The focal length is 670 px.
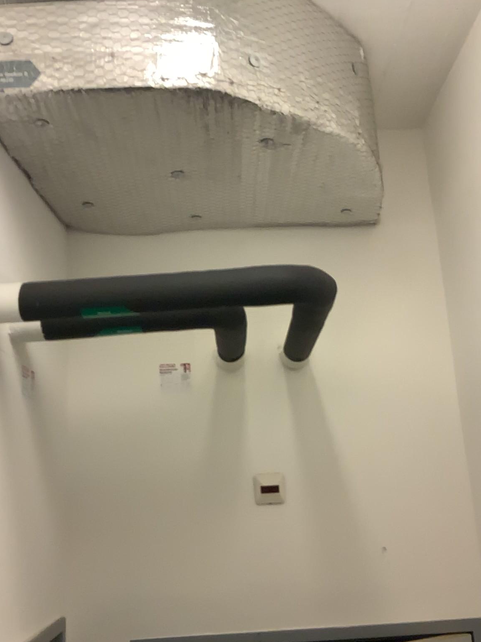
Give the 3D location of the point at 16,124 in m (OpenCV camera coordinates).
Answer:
(-0.50, -0.44, 1.50)

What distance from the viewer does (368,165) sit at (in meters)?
1.92

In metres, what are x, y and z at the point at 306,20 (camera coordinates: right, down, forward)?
(0.16, -0.74, 1.68)

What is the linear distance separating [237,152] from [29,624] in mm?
1215

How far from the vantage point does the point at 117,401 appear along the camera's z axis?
6.67 feet

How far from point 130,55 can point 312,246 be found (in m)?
0.96

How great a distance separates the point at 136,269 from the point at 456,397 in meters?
1.07

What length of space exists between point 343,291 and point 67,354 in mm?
880

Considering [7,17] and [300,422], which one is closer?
[7,17]

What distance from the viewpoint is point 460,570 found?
1953 millimetres

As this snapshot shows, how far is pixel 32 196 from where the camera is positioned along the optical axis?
182cm

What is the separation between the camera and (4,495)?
1.44 meters

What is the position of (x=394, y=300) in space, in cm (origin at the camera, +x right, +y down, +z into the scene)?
(49, -7, 215)

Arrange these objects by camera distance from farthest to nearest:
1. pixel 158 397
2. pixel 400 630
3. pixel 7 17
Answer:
pixel 158 397 > pixel 400 630 > pixel 7 17

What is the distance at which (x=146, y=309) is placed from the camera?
145cm

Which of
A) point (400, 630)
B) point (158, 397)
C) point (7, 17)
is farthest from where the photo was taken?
point (158, 397)

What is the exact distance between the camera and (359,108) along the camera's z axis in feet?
5.93

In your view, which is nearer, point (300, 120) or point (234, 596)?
point (300, 120)

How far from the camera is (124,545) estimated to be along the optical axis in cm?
193

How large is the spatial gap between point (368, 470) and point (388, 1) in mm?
1289

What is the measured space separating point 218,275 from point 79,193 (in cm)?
69

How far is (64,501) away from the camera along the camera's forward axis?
193 cm
